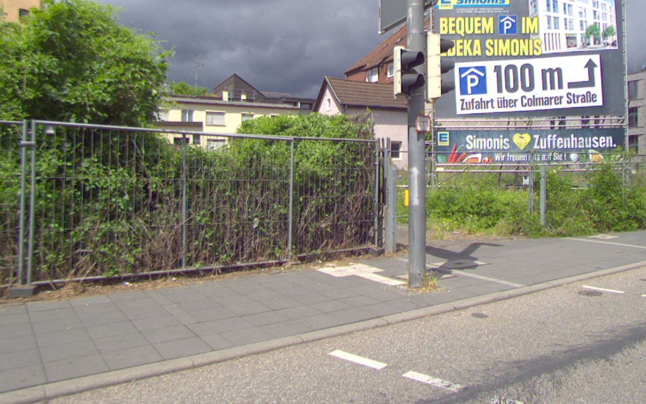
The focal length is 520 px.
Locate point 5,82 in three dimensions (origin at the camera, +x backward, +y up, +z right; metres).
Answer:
(-6.60, 1.45, -3.99)

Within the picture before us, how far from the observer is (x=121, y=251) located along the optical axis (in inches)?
267

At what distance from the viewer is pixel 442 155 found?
16.0 meters

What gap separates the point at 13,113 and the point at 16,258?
6.02ft

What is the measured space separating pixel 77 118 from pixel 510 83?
510 inches

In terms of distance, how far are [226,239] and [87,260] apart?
70.7 inches

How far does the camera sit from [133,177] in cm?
682

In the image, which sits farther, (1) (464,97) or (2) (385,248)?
(1) (464,97)

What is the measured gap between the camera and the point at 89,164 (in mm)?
6790

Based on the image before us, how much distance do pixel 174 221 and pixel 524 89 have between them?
12.5 m

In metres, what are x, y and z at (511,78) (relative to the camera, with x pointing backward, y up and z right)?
(-15.69, 3.71, 5.88)

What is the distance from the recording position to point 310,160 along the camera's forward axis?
8793 mm

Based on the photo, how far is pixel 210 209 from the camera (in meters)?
7.42

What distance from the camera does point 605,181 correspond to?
511 inches

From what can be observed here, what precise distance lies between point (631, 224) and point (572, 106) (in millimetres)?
4341

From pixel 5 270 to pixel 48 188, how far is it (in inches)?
40.0

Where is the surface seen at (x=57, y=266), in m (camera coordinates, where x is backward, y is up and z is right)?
(-6.53, -0.76, -3.24)

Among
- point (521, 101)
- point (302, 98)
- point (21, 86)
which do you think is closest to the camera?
point (21, 86)

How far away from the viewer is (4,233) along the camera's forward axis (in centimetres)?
603

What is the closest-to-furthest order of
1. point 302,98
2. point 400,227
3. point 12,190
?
point 12,190
point 400,227
point 302,98

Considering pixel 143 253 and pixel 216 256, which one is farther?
pixel 216 256

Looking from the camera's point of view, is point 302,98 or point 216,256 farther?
point 302,98

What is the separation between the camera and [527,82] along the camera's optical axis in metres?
15.6
